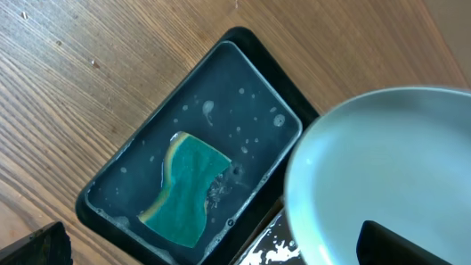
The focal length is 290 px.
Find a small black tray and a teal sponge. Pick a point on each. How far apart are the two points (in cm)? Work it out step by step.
Small black tray: at (107, 183), depth ≈ 31.7 cm
Teal sponge: at (187, 190), depth ≈ 35.1 cm
Difference in the image plane ≈ 8.6 cm
Depth difference = 35.1 - 31.7 = 3.4 cm
Straight-line distance = √(difference in the image plane² + depth difference²) = √(8.6² + 3.4²) = 9.2 cm
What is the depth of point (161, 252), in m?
0.346
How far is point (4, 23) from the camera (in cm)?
27.1
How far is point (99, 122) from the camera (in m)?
0.309
